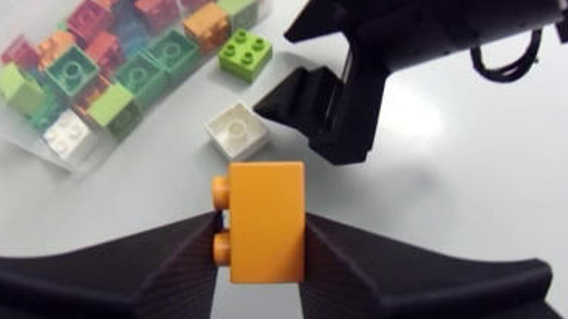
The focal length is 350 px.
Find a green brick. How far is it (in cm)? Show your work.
Position in the image: (245, 53)
Edges: (224, 45), (264, 65)
Size in the image = √((264 - 224)² + (65 - 45)²) = 45 px
True size ≈ 3.6 cm
Distance from the camera = focal length · true size / size in the image = 350 · 3.6 / 45 = 28.0 cm
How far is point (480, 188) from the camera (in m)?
0.227
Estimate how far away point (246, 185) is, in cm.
9.8
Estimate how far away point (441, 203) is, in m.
0.224
